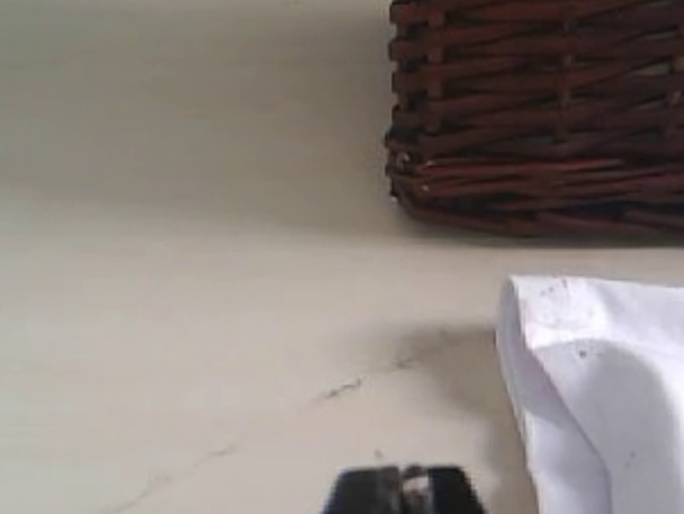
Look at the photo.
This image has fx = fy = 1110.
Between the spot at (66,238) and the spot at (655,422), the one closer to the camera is the spot at (655,422).
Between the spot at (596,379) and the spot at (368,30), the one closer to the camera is the spot at (596,379).
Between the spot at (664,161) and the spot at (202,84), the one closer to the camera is the spot at (664,161).
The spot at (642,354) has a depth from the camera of 38.0 cm.
